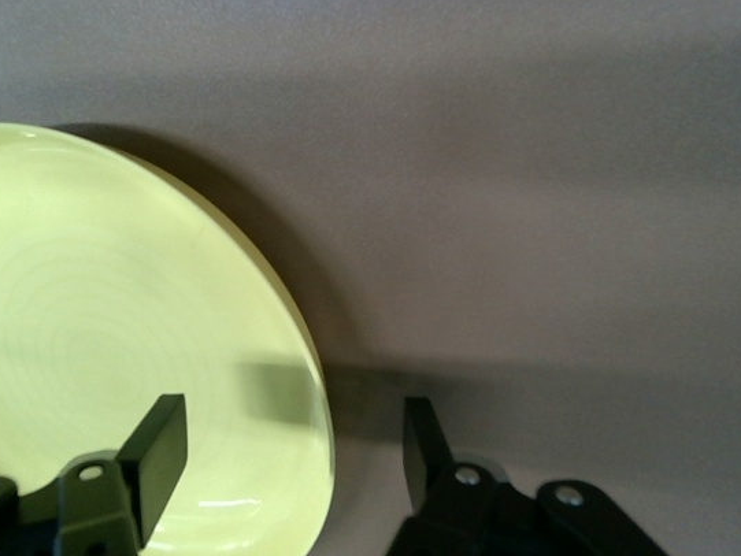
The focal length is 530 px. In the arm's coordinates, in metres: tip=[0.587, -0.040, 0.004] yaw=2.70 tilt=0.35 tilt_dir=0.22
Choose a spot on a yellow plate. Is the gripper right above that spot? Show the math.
Yellow plate: at (73, 288)
Spot straight below the gripper: (299, 421)
Offset right in the picture ≈ -0.080 m
Offset up in the picture ≈ 0.034 m
Picture right, in the arm's axes = (cos(yaw), sin(yaw)) = (cos(2.70), sin(2.70)) = (-0.904, 0.427)
Picture up, in the arm's axes = (-sin(yaw), cos(yaw)) = (-0.427, -0.904)
Move = offset right × picture right + offset up × picture up = -0.080 × (-0.904, 0.427) + 0.034 × (-0.427, -0.904) = (0.058, -0.065) m
Target = tip + move = (0.587, -0.040) + (0.058, -0.065) = (0.645, -0.105) m
Distance to move = √(0.058² + (-0.065)²) = 0.087 m
Lined up (within 0.02 m)? 0.087 ≥ 0.02, so no
